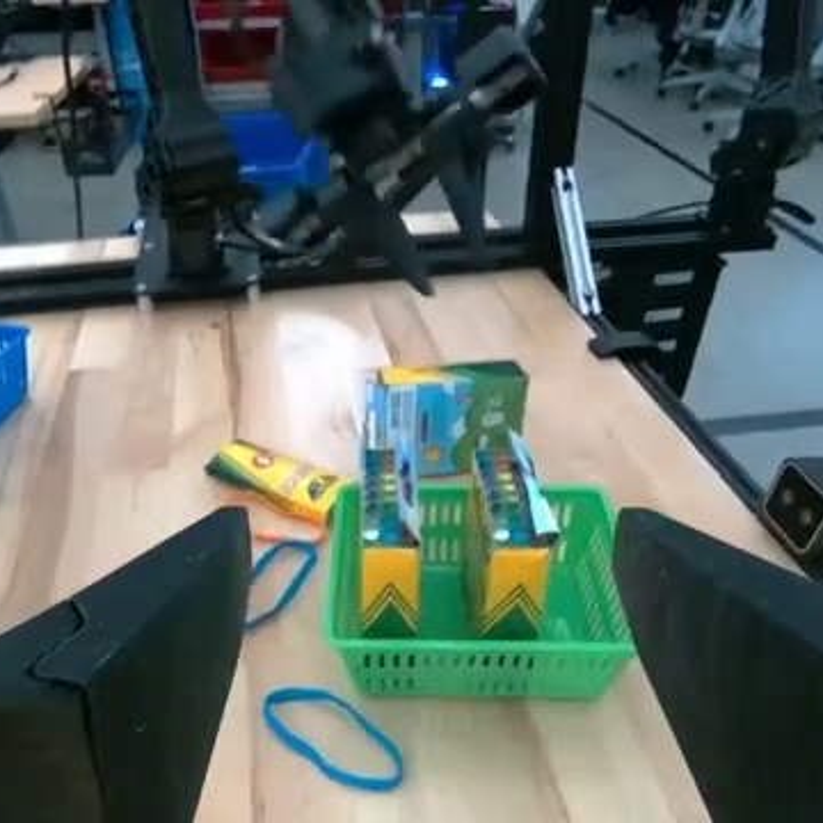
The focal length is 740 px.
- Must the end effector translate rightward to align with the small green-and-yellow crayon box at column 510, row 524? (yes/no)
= Yes.
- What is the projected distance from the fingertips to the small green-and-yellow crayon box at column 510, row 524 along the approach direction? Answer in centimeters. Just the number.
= 20.2
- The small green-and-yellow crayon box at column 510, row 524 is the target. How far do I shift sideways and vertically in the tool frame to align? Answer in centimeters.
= right: 5.2 / down: 10.4
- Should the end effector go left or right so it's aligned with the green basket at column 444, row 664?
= right
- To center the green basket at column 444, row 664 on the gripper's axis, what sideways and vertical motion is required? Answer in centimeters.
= right: 2.4 / down: 17.5
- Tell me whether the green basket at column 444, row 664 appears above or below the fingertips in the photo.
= Below.
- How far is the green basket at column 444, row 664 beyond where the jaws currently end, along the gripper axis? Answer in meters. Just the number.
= 0.195
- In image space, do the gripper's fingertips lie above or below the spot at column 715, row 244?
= Below.
